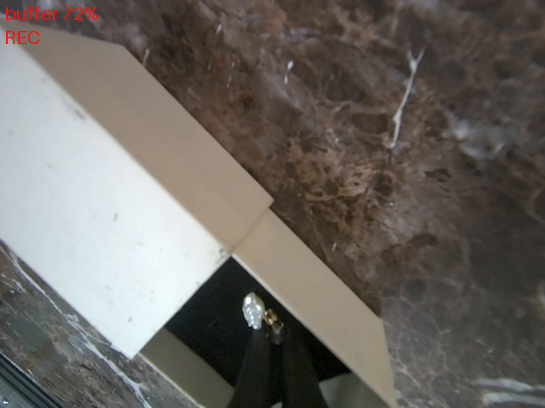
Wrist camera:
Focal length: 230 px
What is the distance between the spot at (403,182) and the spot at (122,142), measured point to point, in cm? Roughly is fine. 9
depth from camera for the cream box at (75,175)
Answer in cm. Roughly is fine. 7
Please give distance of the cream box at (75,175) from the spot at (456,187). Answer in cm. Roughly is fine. 12
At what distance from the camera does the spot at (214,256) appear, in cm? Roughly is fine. 6
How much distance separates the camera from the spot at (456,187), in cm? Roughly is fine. 7
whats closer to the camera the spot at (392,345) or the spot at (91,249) spot at (91,249)
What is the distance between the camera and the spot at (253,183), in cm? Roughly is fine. 9
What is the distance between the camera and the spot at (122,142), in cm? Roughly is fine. 6
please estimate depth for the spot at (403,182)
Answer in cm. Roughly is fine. 8
